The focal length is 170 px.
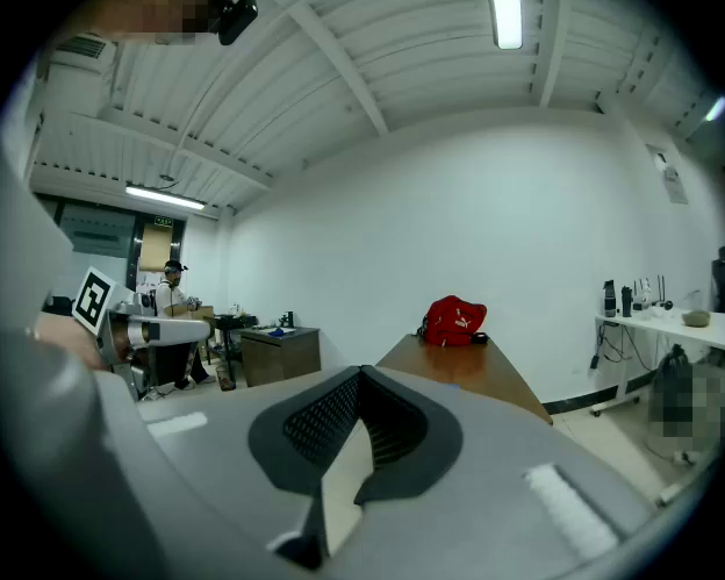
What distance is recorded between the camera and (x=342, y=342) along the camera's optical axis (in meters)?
1.612

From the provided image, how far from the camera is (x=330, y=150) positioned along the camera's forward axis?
1787mm

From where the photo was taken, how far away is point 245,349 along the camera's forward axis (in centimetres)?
163.8

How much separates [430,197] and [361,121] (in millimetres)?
1146

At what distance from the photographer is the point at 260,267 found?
2245 mm

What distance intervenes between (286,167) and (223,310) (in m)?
2.669

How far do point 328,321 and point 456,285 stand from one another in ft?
3.872

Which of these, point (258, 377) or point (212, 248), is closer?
point (258, 377)

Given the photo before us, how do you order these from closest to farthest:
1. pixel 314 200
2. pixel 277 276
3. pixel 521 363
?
pixel 521 363 < pixel 314 200 < pixel 277 276

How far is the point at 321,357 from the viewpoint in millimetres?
1724

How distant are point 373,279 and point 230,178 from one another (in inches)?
106.91

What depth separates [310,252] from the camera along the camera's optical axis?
1809 millimetres

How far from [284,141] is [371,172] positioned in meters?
1.185

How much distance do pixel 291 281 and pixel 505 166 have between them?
2353 mm

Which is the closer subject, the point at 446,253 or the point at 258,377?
the point at 446,253

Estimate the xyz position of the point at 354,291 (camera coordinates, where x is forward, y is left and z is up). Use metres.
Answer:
(1.557, 0.067, -0.011)

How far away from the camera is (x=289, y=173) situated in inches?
81.43

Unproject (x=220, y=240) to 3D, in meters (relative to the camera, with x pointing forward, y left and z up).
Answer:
(2.720, 2.689, 0.925)

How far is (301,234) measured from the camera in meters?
1.888

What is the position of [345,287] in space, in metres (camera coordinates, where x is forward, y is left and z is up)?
(1.600, 0.154, 0.021)

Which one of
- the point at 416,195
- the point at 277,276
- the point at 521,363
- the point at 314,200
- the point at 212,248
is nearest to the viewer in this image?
the point at 521,363

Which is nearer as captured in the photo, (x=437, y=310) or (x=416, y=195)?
(x=437, y=310)

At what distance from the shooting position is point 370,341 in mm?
1481
